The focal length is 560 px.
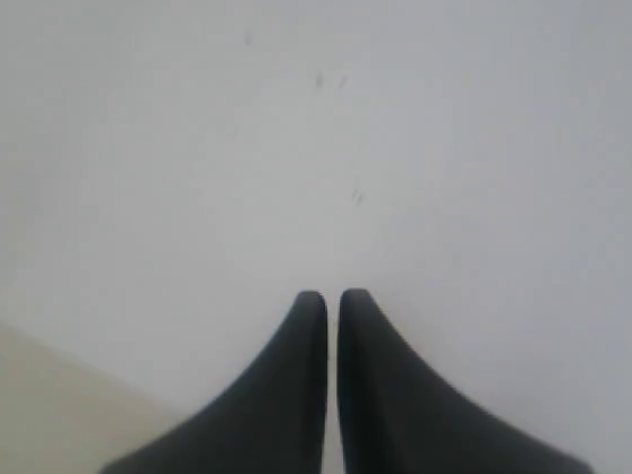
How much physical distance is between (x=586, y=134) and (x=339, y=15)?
25.1cm

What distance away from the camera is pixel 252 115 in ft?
1.851

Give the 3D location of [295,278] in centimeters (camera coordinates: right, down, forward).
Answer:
(-2.3, 4.6, 62.4)

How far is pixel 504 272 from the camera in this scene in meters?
0.537

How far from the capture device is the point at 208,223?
2.071ft

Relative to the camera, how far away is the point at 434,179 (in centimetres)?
53.2

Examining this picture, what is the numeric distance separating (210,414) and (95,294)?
0.628 meters

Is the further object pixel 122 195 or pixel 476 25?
pixel 122 195

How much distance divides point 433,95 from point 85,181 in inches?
15.31

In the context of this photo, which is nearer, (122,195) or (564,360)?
(564,360)

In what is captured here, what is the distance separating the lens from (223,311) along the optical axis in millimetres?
651

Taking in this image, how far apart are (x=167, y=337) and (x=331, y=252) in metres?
0.228

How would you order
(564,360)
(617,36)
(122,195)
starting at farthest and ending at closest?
(122,195)
(564,360)
(617,36)

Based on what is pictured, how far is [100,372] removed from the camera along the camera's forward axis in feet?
2.196

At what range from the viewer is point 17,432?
0.524 metres

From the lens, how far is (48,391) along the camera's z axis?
1.984ft

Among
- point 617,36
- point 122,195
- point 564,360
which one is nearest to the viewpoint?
point 617,36

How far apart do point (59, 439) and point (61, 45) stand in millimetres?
399

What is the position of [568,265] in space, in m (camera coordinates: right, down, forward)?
(0.236, 0.026, 0.522)

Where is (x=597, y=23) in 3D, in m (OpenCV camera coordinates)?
(0.244, -0.186, 0.473)

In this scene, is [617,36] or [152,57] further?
[152,57]

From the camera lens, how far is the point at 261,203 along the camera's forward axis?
2.007ft

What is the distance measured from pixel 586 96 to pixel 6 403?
1.997 ft
